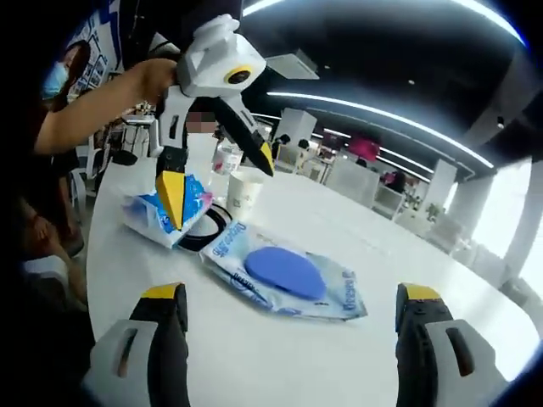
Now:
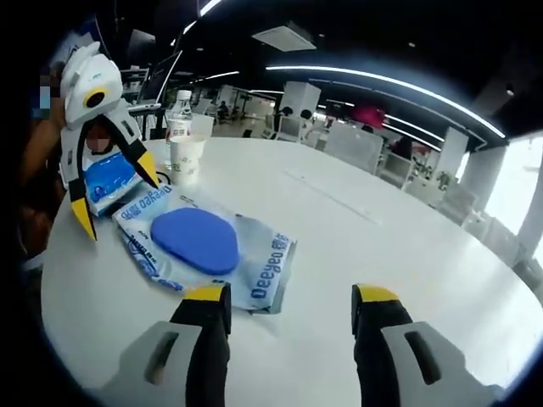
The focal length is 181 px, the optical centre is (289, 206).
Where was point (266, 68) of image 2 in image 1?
[268, 93]
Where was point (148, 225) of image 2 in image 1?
[242, 262]
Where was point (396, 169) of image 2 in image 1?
[388, 201]
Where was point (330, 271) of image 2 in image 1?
[372, 291]
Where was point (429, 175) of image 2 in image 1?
[417, 205]
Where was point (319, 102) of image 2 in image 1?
[314, 130]
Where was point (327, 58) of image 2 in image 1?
[327, 89]
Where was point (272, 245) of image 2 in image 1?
[343, 275]
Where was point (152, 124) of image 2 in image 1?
hidden
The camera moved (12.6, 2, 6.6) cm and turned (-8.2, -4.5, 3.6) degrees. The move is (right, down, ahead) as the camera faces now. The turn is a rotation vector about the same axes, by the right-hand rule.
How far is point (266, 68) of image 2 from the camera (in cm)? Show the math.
Match in image 1: (268, 93)
Lens distortion: too large to triangulate
Depth ~ 393.5 cm
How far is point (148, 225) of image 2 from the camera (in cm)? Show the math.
Match in image 1: (242, 262)
Lens distortion: too large to triangulate
Depth ~ 16.6 cm
